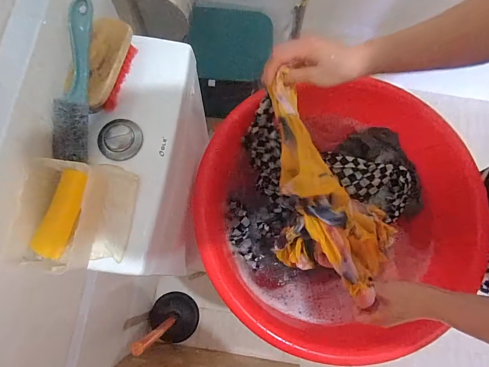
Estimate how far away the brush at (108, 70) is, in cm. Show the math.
Opposite edges: (110, 18), (99, 110)
Actual span across the view ≈ 12.5 cm
Span in the image = √((110 − 99)² + (110 − 18)²) = 93 px
Focal length ≈ 300 px
Distance from the camera = focal length × actual span ÷ span in the image = 300 × 12.5 ÷ 93 = 40.3 cm
